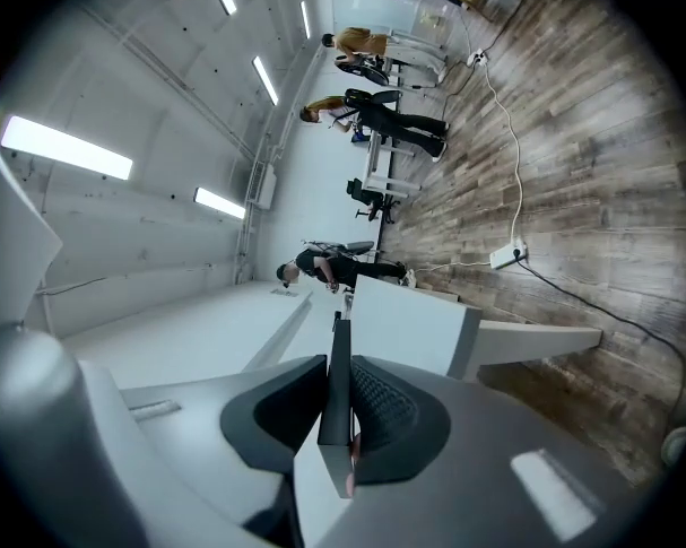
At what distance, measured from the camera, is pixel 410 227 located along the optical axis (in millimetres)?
2125

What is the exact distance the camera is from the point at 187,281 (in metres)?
2.056

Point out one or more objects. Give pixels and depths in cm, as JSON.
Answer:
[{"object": "table", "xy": [198, 335], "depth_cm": 131.5}]

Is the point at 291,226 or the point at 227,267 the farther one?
the point at 291,226

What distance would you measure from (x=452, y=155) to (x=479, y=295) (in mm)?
1289

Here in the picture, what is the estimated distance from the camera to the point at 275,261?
12.950 feet

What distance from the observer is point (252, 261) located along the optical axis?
151.14 inches

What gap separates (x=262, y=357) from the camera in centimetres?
141.8

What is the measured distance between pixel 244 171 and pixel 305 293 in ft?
9.840

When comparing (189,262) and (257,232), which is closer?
(189,262)

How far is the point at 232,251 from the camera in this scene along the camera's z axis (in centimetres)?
325.6

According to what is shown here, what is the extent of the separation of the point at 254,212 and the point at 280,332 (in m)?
3.051

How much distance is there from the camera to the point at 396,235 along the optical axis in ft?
9.038

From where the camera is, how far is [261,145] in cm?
286.0

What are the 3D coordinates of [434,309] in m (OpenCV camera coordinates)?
(0.107, 0.041, 0.182)

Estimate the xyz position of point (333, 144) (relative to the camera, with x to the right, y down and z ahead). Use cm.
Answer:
(-22.7, -326.5, 369.0)

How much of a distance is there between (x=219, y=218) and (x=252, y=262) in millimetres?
1369
